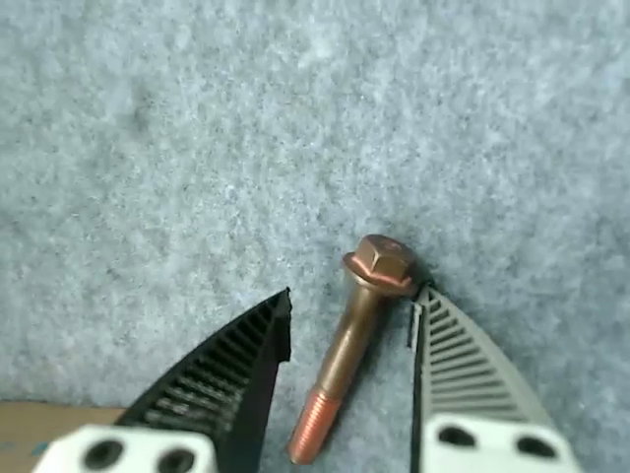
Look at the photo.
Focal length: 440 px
Input: distance the point located at column 196, row 117 and the spot at column 230, row 276
Use centimeters. Return JSON.
Output: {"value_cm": 4.8}
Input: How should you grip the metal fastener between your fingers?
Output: Close the fingers across its shaft.
Input: Determine the distance from the spot at column 551, row 26 to the point located at column 356, row 330. Use centimeters. Return JSON.
Output: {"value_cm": 8.7}
Input: How far is the spot at column 149, row 296 to the spot at column 378, row 416 in centimeters? Return JSON.
Output: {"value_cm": 8.1}
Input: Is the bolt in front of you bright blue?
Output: No, it's a coppery brown.
Input: How far into the scene is the spot at column 598, row 249, counting from the camera in centimeters? Return JSON.
Output: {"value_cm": 10.8}
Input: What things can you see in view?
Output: A flanged bolt, grey felt-like surface, gripper fingers, and a brown strip at the edge.
